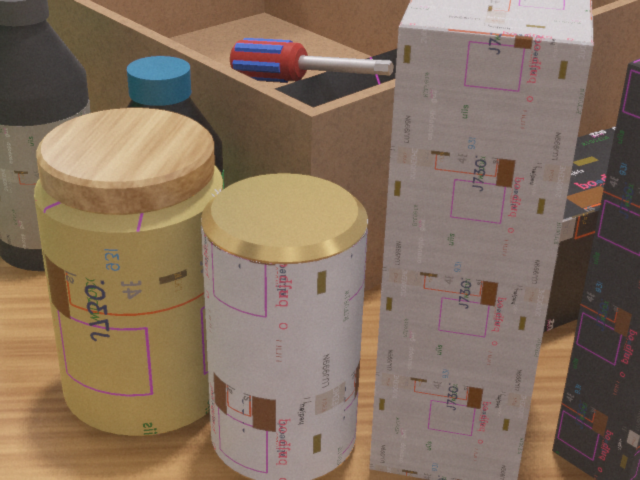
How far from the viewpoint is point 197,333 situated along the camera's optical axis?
0.43 metres

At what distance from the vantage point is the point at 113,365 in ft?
1.40

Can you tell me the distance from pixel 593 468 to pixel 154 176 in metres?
0.23

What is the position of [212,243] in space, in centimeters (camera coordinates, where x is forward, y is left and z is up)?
(37.8, 4.1, -0.1)

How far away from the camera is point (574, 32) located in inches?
12.98

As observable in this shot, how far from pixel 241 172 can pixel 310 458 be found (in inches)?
6.87

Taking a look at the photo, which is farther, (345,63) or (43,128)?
(345,63)

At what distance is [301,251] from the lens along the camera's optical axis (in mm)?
368

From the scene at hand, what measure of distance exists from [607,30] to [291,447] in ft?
1.17

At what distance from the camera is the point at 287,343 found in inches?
15.20

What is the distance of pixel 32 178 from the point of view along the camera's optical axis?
537 millimetres

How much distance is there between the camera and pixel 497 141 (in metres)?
0.35

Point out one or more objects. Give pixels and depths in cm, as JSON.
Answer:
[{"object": "screwdriver", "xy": [293, 61], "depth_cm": 66.4}, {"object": "can", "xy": [284, 324], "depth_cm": 38.1}]

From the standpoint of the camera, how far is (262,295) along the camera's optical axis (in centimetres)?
37.5

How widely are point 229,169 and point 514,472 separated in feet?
0.73

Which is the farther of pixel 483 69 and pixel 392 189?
pixel 392 189

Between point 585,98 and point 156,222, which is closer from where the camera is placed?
point 156,222

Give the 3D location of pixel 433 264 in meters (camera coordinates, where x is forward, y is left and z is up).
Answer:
(0.378, -0.043, -0.009)
